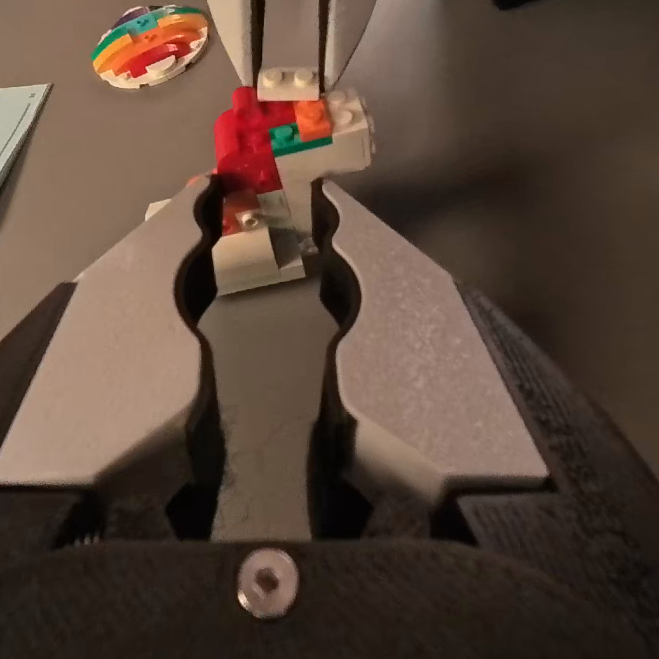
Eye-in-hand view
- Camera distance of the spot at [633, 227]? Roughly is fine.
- 18 centimeters
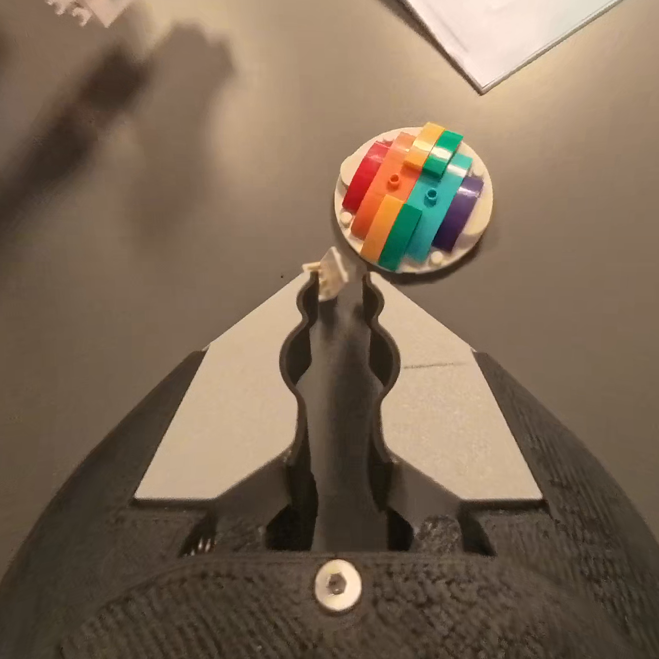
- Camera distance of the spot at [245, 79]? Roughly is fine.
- 19 centimeters
